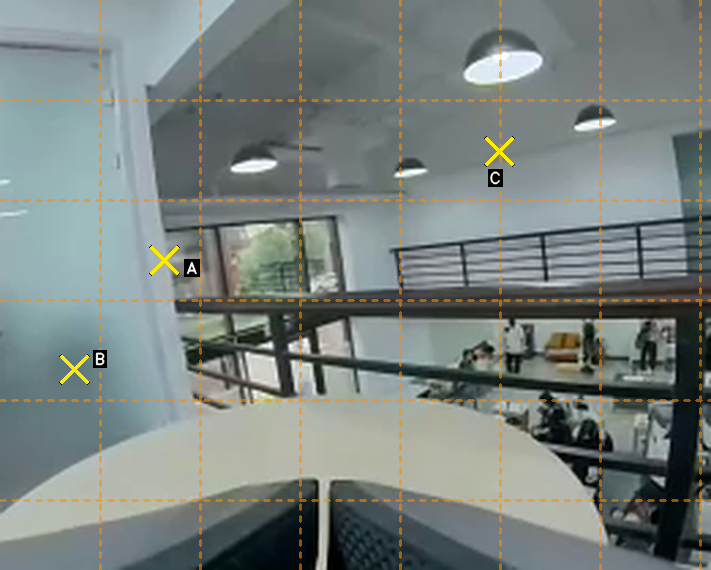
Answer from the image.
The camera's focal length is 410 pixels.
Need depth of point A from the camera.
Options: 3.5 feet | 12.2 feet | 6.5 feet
6.5 feet

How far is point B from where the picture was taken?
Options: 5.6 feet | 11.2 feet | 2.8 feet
5.6 feet

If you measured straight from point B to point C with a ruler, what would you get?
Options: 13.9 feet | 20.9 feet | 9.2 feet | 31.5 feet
20.9 feet

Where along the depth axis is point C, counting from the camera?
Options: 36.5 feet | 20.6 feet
20.6 feet

